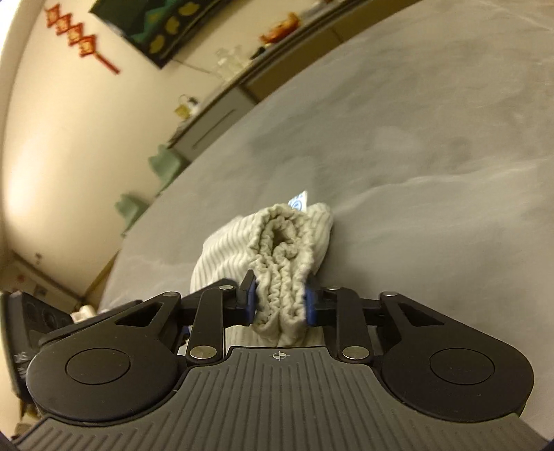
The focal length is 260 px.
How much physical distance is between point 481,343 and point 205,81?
1.849 m

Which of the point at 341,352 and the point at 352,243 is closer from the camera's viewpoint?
the point at 341,352

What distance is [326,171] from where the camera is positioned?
206mm

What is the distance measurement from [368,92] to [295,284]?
0.742ft

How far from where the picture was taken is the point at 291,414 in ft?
0.138

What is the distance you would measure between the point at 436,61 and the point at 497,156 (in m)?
0.158

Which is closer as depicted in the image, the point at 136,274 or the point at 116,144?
the point at 136,274

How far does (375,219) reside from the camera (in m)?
0.146

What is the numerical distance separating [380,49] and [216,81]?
151.2cm

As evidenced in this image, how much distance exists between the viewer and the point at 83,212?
2309mm

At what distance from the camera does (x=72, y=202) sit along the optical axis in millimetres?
2194

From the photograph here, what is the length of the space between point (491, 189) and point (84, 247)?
154.30 inches

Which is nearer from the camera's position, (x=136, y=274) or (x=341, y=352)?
(x=341, y=352)

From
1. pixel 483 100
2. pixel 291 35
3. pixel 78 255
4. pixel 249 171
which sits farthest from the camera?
pixel 78 255

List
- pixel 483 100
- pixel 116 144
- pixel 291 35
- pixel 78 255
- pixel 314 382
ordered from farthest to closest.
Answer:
pixel 78 255, pixel 116 144, pixel 291 35, pixel 483 100, pixel 314 382

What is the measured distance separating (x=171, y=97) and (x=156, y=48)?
40.5 centimetres

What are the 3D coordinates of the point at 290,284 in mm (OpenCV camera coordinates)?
(3, 26, 114)

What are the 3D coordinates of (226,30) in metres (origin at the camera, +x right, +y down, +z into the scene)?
(-0.353, -1.222, 1.237)

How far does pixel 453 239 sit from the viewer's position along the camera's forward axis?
0.105m

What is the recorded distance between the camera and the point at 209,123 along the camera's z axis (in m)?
1.387

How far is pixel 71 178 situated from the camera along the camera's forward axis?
77.73 inches

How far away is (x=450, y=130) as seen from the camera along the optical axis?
138mm

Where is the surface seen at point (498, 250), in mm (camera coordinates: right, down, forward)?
(97, 11, 85)
